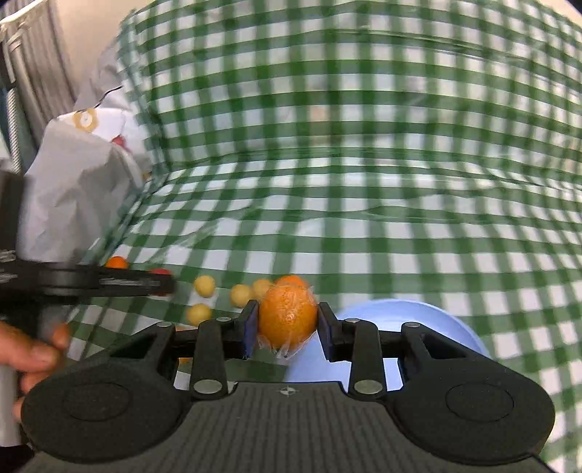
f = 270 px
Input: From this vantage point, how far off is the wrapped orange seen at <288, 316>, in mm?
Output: 125 mm
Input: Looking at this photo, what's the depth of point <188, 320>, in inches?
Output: 11.7 in
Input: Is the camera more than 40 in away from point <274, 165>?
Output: No
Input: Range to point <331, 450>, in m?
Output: 0.038 m
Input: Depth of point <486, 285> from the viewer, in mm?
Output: 273 mm
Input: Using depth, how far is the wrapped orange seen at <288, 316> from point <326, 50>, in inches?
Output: 17.7 in
